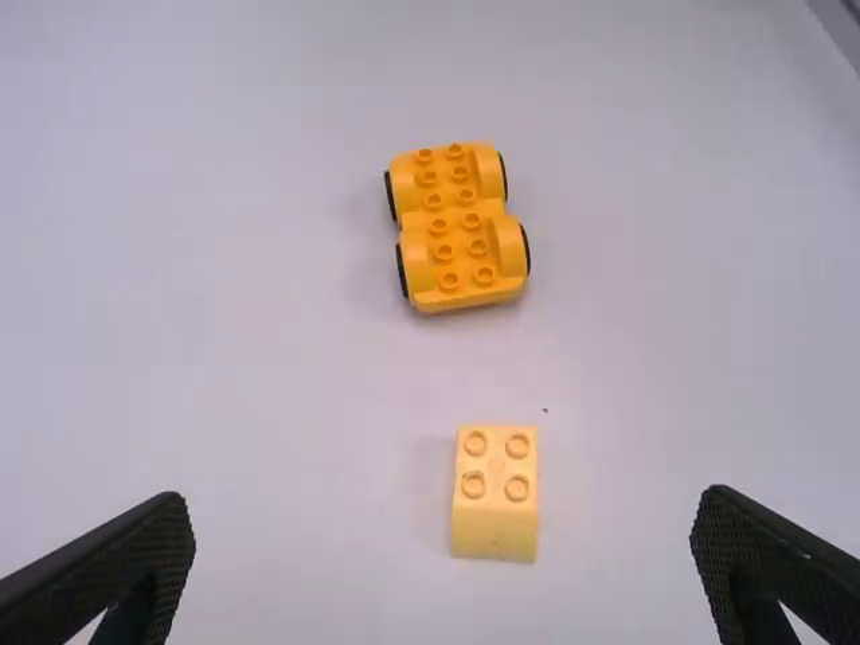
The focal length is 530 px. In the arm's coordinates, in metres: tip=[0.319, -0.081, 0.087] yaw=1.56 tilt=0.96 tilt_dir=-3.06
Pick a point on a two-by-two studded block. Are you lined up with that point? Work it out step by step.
Two-by-two studded block: pixel (495, 516)
Going straight down, the gripper lands at: (484, 569)
Offset right in the image ~ 0.006 m
Offset up in the image ~ 0.016 m
Image right, in the arm's axes = (cos(yaw), sin(yaw)) = (cos(1.56), sin(1.56)) = (0.011, 1.000)
Image up, in the arm's axes = (-sin(yaw), cos(yaw)) = (-1.000, 0.011)
Move = offset right * image right + offset up * image up = 0.006 * (0.011, 1.000) + 0.016 * (-1.000, 0.011) = (-0.016, 0.006) m
Goal = tip + move = (0.319, -0.081) + (-0.016, 0.006) = (0.303, -0.075) m
Length of the move = sqrt((-0.016)**2 + 0.006**2) = 0.017 m
Lined up (within 0.02 m)? 0.017 < 0.02, so yes
